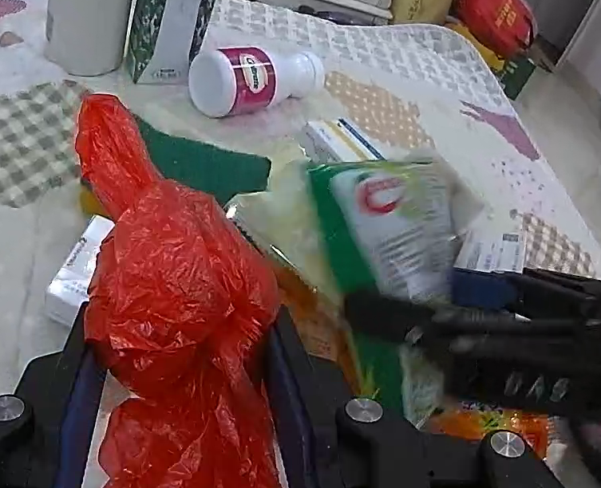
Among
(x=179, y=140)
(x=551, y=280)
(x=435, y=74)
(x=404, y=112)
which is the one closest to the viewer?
(x=551, y=280)

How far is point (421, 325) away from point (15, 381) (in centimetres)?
16.5

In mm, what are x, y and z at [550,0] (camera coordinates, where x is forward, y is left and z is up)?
(3377, -2218, 1902)

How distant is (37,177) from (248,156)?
0.405 feet

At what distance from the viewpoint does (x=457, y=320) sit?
16.3 cm

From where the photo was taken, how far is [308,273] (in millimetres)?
185

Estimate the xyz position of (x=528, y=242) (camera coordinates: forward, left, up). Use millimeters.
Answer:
(411, -208, -3)

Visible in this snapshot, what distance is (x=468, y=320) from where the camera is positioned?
0.533 ft

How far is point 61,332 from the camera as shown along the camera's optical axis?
0.203 m

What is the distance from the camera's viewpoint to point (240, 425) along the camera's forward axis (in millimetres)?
97

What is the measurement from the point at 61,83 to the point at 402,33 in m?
0.509

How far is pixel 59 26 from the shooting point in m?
0.293

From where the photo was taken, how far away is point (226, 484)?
0.299 ft

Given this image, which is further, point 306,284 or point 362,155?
point 362,155

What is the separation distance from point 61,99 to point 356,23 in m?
1.670

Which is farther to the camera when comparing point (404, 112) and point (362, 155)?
point (404, 112)

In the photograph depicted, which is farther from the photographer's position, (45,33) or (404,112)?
(404,112)

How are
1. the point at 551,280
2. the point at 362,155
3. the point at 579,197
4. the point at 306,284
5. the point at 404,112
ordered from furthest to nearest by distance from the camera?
the point at 579,197
the point at 404,112
the point at 362,155
the point at 551,280
the point at 306,284

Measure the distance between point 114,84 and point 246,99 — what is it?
9.9 centimetres

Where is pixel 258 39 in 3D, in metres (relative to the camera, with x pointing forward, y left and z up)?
(0.452, 0.036, 0.199)

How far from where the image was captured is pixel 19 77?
290mm

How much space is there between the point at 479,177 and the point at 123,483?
1.404 ft

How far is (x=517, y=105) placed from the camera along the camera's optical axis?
2156 millimetres
